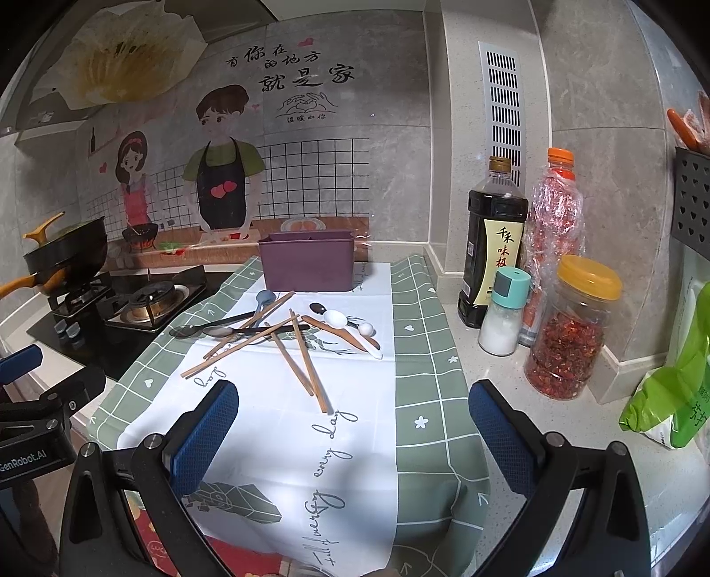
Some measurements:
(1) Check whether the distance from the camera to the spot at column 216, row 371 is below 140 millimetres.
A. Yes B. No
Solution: B
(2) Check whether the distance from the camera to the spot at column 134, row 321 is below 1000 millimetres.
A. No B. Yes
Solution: B
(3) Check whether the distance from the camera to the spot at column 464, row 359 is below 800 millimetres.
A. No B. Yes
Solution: B
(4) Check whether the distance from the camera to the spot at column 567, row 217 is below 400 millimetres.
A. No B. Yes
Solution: B
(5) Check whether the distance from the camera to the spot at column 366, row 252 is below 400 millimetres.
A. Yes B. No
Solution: B
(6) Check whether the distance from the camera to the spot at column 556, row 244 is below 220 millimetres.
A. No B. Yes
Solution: A
